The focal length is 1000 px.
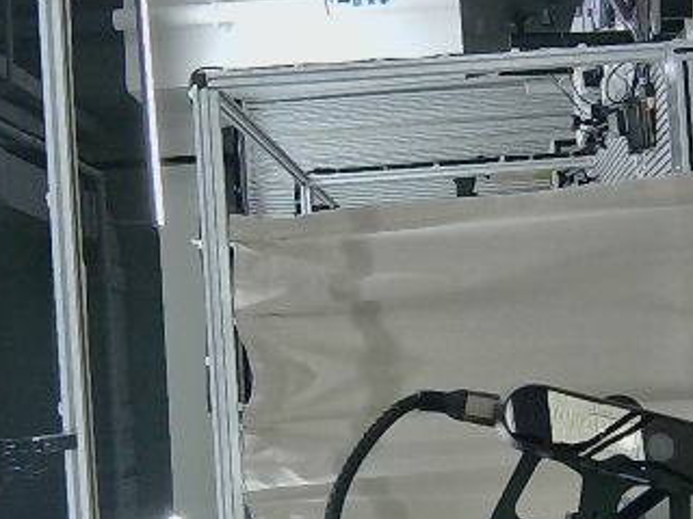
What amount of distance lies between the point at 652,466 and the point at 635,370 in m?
1.611

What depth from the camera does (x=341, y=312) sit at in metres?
1.984

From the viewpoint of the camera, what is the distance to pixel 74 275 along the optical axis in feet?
4.653

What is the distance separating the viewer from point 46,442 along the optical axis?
4.539ft

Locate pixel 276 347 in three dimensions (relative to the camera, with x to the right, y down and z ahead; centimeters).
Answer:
(-13.8, 17.5, 200.5)

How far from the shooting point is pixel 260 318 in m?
2.007

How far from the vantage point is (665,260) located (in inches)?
74.18

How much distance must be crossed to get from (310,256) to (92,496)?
2.430 feet

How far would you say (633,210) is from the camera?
1895 mm

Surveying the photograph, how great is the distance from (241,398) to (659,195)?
3.001 feet

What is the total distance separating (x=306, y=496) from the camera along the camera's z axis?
1964 mm

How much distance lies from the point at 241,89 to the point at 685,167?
3.020 feet

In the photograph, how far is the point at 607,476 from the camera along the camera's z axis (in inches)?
14.23

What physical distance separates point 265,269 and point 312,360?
0.202 metres

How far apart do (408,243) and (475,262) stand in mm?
137

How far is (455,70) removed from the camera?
2.050m

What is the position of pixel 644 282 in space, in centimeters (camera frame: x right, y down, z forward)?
(57.4, 4.2, 188.9)

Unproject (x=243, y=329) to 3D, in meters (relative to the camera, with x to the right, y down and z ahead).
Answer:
(-0.201, 0.140, 2.013)
